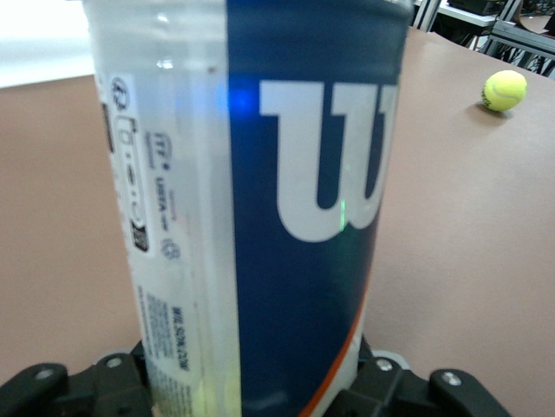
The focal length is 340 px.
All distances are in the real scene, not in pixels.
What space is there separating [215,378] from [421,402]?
0.204 ft

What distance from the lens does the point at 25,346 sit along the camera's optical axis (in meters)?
0.21

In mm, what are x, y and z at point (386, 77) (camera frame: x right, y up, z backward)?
(24, 30, -76)

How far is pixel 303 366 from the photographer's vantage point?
94 millimetres

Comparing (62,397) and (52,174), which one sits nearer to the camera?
(62,397)

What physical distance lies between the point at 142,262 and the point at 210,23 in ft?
0.19

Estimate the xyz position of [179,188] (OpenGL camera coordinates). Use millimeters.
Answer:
(-22, 5, -73)

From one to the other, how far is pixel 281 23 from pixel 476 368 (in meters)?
0.27

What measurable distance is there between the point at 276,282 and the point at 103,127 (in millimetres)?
398

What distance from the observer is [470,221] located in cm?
36.3

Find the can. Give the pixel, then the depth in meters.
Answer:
(260, 200), 0.072 meters

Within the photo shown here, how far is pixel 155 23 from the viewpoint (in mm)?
62

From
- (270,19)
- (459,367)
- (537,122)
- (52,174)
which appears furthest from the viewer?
(537,122)

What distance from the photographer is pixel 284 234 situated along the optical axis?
77mm

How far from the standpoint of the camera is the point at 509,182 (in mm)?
434

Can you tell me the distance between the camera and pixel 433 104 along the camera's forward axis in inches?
23.66

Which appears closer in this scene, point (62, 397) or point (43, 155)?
point (62, 397)

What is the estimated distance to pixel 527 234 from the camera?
360 mm
